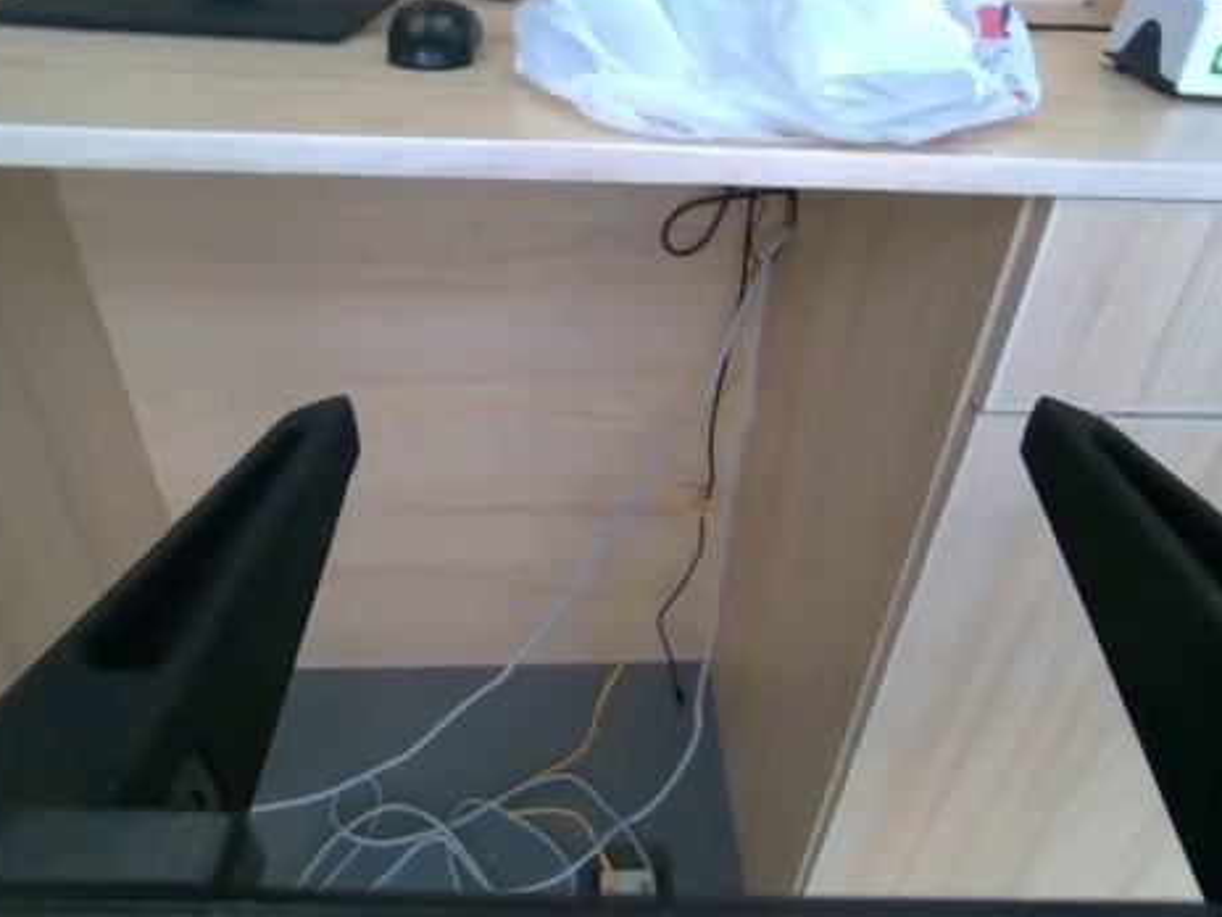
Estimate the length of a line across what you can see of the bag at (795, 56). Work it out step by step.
True size ≈ 28.6 cm
Edge pixels: (514, 56), (1033, 56)
Apparent size = 1033 − 514 = 519 px
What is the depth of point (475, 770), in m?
1.107
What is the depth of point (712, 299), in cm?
90.3
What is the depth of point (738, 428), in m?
1.005
